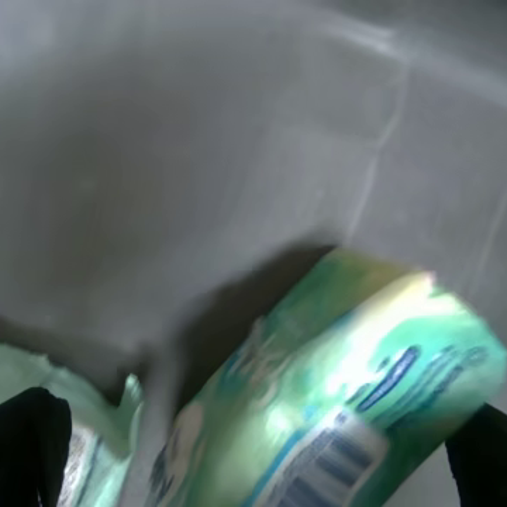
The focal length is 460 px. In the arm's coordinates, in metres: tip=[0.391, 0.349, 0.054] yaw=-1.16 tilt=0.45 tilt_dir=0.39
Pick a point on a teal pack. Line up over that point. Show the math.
Teal pack: at (366, 368)
Spot straight below the gripper: (249, 416)
Offset right in the picture ~ 0.021 m
Offset up in the picture ~ 0.014 m
Picture right, in the arm's axes = (cos(yaw), sin(yaw)) = (cos(-1.16), sin(-1.16)) = (0.399, -0.917)
Picture up, in the arm's axes = (-sin(yaw), cos(yaw)) = (0.917, 0.399)
Move = offset right * picture right + offset up * picture up = 0.021 * (0.399, -0.917) + 0.014 * (0.917, 0.399) = (0.021, -0.014) m
New position = tip + move = (0.391, 0.349) + (0.021, -0.014) = (0.412, 0.335) m
Distance to move = sqrt(0.021**2 + (-0.014)**2) = 0.025 m
Already lined up (within 0.02 m)? 0.025 >= 0.02, so no
